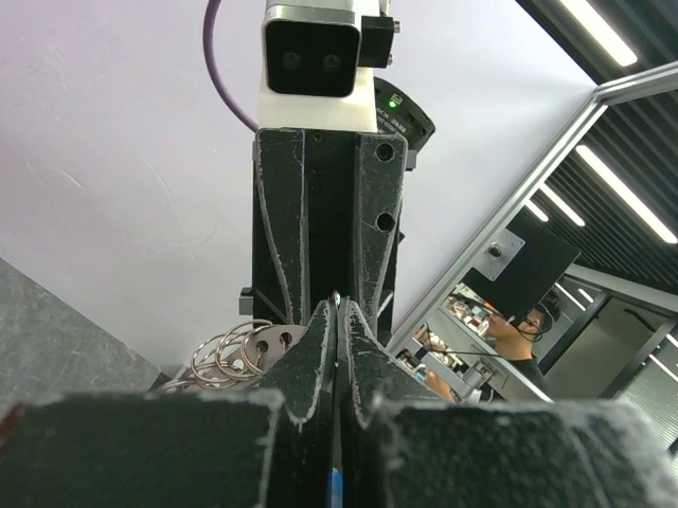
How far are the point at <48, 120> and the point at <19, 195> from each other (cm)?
approx 14.1 centimeters
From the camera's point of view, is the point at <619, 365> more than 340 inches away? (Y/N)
N
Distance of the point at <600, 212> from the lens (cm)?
About 413.0 centimeters from the camera.
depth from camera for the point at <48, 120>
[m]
It's about 0.792 meters away.
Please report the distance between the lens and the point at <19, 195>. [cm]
About 80.2 centimeters from the camera.
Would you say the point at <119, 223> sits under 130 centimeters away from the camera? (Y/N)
Y
